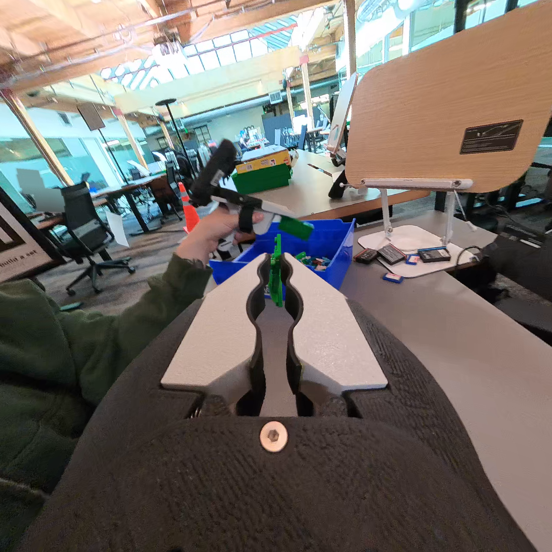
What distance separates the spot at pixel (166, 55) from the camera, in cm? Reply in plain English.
The distance from the camera to the spot at pixel (166, 55) is 430 centimeters.

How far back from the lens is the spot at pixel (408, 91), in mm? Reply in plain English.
Measured from the camera, the spot at pixel (408, 91) is 442 millimeters away.

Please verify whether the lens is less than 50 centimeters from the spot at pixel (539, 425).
Yes

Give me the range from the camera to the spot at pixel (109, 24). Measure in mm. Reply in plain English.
The range from the camera to the spot at pixel (109, 24) is 4301 millimeters.

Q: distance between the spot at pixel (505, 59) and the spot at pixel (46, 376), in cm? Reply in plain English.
A straight line from the spot at pixel (505, 59) to the spot at pixel (46, 376) would be 76 centimeters long.

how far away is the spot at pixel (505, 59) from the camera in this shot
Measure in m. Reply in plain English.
Along the camera's viewing axis, the spot at pixel (505, 59) is 0.34 meters out.

